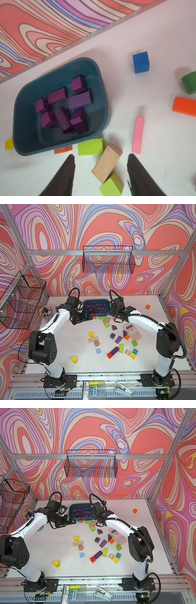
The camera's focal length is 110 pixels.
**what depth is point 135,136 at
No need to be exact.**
Roughly 201 millimetres from the viewpoint.

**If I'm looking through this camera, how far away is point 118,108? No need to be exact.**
Point 118,108 sits about 255 millimetres away.

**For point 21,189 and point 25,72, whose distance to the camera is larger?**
Point 25,72, it's more distant.

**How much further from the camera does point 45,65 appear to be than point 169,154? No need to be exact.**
192 millimetres behind.

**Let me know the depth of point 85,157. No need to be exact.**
Its depth is about 259 millimetres.

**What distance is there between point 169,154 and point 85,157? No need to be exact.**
That's roughly 174 millimetres.

